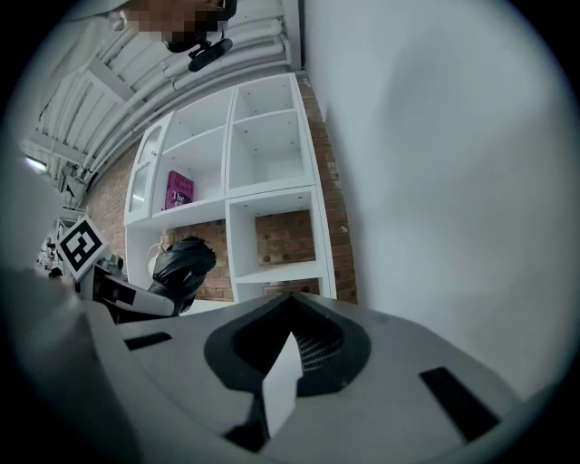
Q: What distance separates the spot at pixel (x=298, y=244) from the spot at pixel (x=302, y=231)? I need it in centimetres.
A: 6.8 cm.
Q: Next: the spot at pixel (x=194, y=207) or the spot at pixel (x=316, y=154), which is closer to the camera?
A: The spot at pixel (x=194, y=207).
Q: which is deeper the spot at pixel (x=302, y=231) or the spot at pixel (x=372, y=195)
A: The spot at pixel (x=302, y=231).
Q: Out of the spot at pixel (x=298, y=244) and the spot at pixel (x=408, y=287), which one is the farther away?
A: The spot at pixel (x=298, y=244).
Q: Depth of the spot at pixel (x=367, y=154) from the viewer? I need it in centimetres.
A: 39.6 cm.
